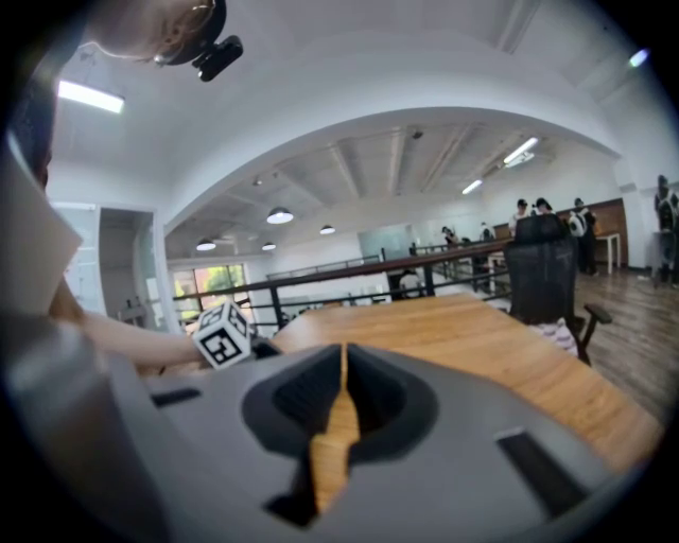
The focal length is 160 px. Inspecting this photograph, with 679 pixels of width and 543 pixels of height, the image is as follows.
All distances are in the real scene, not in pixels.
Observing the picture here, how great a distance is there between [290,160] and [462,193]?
6.032 m

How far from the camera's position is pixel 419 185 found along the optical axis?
5.378 metres

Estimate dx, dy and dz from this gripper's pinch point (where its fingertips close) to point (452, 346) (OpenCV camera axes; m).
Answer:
(0.324, 0.183, 0.283)

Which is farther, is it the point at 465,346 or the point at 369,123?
the point at 369,123

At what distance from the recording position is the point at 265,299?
261.15 inches

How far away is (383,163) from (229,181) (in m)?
4.235

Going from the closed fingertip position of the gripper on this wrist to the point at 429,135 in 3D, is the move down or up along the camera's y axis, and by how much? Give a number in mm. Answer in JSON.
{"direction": "up", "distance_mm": 3063}

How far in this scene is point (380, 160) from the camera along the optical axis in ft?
13.176

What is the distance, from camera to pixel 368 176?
486.7cm

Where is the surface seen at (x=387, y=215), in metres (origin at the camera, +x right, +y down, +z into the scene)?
(1.662, -1.986, 5.942)

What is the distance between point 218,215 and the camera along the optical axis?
4768mm

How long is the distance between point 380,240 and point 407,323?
6.022 metres

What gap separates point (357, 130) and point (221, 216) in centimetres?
609.6

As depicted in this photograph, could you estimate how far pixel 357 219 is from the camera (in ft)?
20.568

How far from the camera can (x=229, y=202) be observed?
4.222 m

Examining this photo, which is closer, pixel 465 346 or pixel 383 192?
pixel 465 346

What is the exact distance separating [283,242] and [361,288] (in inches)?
158.08

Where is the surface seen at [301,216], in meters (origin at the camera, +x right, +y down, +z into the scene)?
(-1.838, -2.119, 6.471)

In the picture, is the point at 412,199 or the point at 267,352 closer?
the point at 267,352

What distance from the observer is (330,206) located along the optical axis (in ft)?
20.253

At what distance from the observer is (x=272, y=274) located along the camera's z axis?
716.0 cm

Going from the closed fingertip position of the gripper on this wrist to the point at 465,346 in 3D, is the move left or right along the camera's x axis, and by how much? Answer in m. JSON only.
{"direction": "right", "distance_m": 0.356}

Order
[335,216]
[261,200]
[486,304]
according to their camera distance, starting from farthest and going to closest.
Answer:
[335,216] > [261,200] > [486,304]

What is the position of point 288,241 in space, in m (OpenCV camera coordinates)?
(-2.565, -1.144, 6.877)

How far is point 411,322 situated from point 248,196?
5553 mm

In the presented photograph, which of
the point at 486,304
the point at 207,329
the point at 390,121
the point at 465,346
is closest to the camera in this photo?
the point at 207,329

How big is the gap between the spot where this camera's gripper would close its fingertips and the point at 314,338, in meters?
0.572
